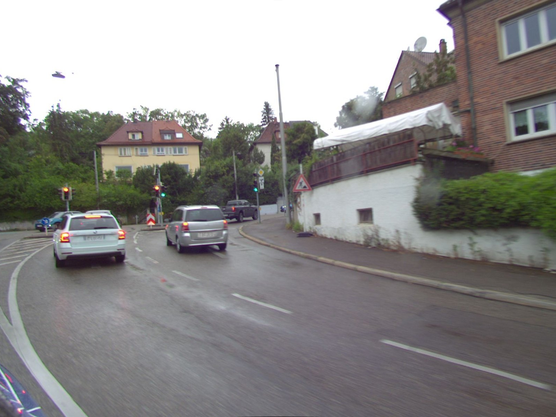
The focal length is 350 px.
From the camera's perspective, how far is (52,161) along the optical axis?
5325 cm

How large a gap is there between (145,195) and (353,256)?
41.1 meters

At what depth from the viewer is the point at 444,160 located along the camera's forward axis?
9.75 metres

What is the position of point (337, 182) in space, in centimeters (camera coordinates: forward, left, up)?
(1242, -214, 91)

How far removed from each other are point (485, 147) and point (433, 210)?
570cm

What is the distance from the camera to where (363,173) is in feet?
36.6

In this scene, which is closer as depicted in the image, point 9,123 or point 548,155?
point 548,155

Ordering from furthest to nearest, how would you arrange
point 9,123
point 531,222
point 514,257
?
1. point 9,123
2. point 514,257
3. point 531,222

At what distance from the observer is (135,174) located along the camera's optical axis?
54.9 metres

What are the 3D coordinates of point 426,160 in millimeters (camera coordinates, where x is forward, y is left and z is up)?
(10048, -4320, 1355)

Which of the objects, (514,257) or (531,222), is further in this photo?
(514,257)

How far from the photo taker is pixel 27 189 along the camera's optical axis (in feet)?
132

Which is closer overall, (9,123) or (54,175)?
(54,175)

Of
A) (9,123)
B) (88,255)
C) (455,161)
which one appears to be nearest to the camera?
(88,255)

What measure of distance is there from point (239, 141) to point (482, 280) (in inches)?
2016

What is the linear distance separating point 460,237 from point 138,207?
42426 mm

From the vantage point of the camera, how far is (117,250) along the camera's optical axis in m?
9.30

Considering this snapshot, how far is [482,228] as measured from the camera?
7.95 m

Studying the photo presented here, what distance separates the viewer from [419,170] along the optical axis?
30.9 feet

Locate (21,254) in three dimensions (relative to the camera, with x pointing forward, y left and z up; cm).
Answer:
(1367, 1006, -176)

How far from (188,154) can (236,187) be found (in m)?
13.7

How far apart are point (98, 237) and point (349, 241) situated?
25.7 feet

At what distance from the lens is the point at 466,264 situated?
28.0ft
